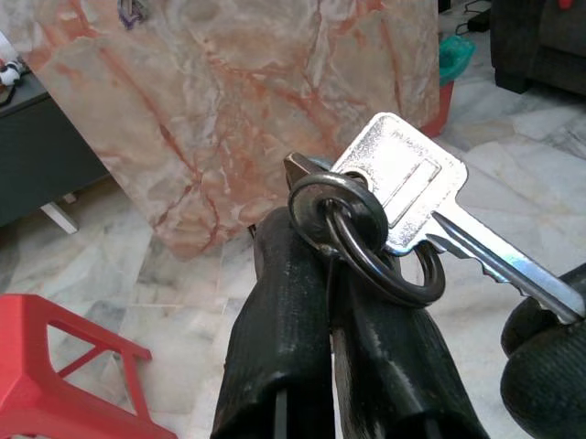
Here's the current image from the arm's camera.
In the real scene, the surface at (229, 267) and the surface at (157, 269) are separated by 267 mm, point to point.
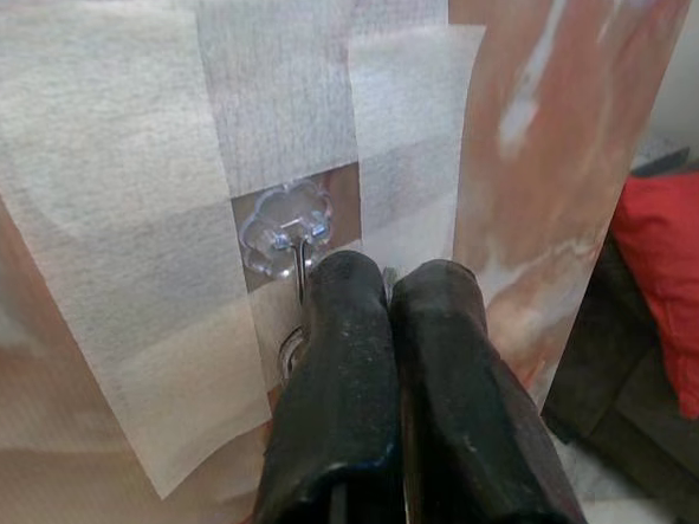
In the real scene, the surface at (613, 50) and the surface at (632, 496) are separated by 1087 mm, point to point.
